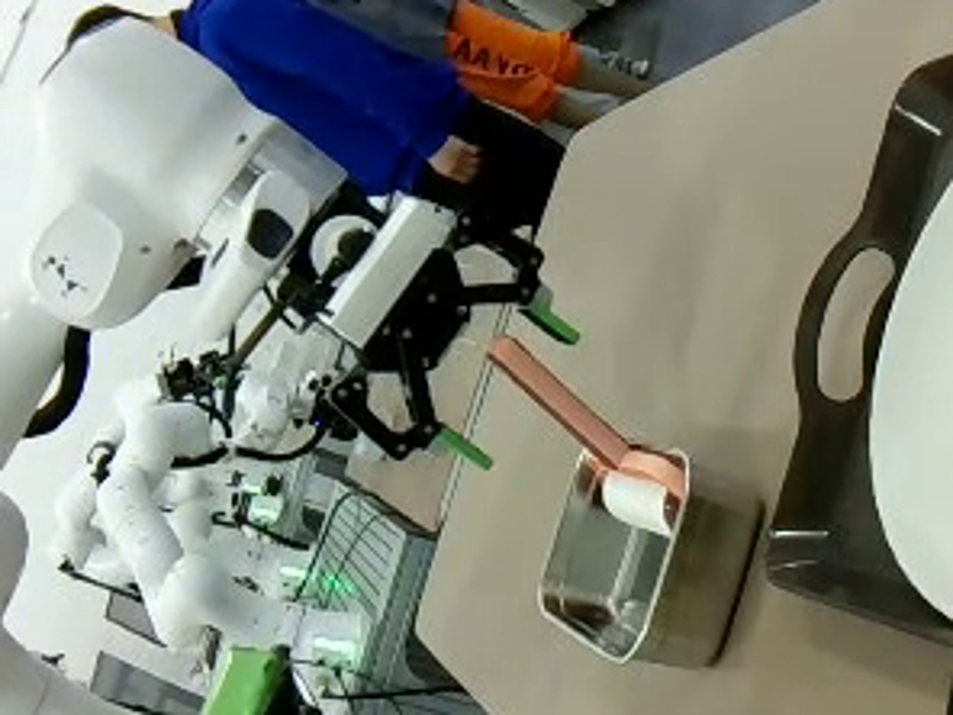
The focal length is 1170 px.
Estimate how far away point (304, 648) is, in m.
2.098
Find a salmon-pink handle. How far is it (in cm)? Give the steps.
Location: (590, 429)
Edges: (494, 342), (623, 459)
Size in pixels = √((623 − 494)² + (459 − 342)²) = 174 px
Real size ≈ 10.5 cm
Depth = focal length × real size / size in pixels = 1170 × 10.5 / 174 = 70.6 cm
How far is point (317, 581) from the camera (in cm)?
277.9
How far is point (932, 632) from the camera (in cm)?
47.7
